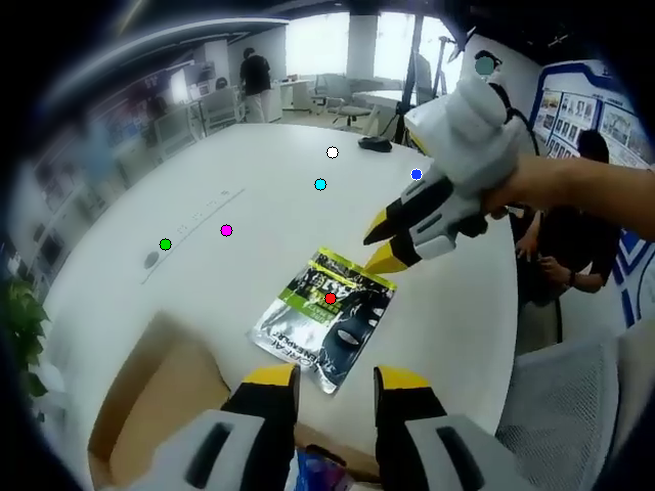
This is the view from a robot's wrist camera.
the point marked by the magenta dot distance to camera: 33.4 centimeters
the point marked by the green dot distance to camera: 31.4 centimeters
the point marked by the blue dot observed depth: 47.1 centimeters
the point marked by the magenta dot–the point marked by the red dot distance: 22.1 centimeters
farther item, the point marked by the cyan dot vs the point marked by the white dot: the point marked by the white dot
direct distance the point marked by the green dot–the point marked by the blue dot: 57.3 centimeters
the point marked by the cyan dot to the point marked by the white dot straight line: 18.2 centimeters
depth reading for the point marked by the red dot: 26.2 centimeters
